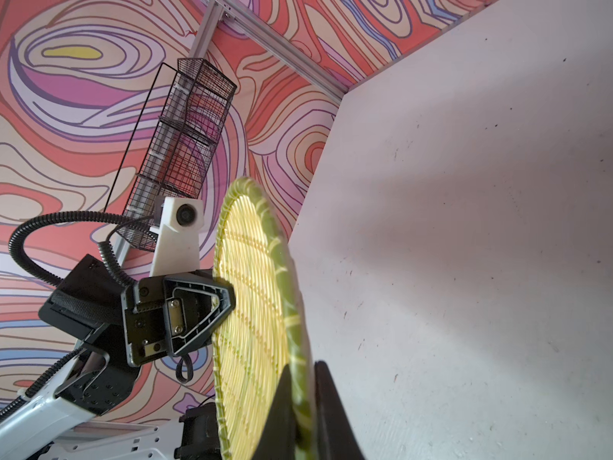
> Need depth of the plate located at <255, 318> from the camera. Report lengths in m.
0.167m or so.
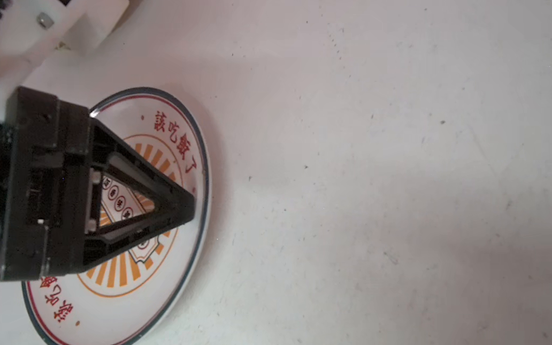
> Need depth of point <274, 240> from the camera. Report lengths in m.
0.202m or so.
